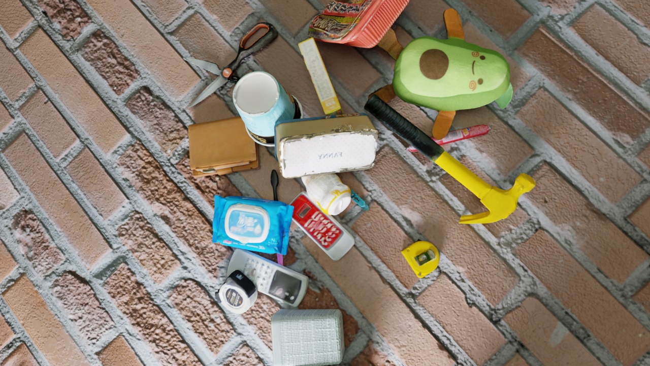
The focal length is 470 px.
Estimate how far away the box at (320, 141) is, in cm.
79.1
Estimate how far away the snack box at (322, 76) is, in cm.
83.5
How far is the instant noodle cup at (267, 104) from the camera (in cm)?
80.4
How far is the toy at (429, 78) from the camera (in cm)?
80.1
